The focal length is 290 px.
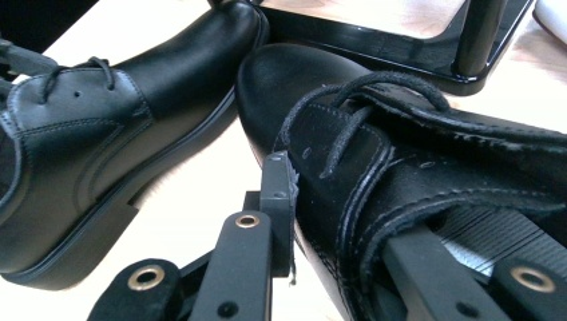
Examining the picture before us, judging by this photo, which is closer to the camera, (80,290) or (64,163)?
(64,163)

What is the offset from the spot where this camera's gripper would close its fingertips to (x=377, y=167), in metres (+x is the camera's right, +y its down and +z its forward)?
(0.016, -0.005, -0.036)

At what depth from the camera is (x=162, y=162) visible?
0.226m

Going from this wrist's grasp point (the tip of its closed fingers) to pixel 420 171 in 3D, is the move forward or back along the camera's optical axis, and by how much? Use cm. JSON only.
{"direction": "back", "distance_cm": 3.8}

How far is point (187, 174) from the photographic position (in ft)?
0.776

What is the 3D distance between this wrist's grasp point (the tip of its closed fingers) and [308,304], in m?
0.089

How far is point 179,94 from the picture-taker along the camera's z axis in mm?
207

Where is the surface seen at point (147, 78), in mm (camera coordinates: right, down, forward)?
(-91, -56, 196)

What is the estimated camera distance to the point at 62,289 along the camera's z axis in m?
0.226

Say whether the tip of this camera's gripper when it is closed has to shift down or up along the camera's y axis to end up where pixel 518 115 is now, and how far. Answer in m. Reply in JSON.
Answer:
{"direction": "up", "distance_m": 0.033}

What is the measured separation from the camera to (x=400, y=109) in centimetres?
8.3

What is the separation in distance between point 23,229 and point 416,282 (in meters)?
0.220

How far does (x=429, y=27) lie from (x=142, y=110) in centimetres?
22.0

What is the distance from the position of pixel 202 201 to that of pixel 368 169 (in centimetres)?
16.7

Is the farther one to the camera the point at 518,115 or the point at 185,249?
the point at 185,249

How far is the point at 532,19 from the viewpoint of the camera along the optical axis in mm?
197

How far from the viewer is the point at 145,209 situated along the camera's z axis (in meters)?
0.235

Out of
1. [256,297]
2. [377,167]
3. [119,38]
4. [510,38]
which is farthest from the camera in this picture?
[119,38]

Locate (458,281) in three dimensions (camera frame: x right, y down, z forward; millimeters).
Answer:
(32, 22, 52)

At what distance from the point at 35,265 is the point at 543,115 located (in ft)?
1.098

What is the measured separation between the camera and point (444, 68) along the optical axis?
0.614 feet

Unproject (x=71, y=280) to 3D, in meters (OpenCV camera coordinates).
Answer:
(-0.157, 0.089, 0.214)

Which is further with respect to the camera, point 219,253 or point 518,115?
point 518,115

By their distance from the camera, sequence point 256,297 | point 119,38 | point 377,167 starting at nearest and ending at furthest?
point 256,297
point 377,167
point 119,38

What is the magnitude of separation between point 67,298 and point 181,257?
4.01 inches

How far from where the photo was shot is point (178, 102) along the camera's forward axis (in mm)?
207

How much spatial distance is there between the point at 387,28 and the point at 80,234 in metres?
0.280
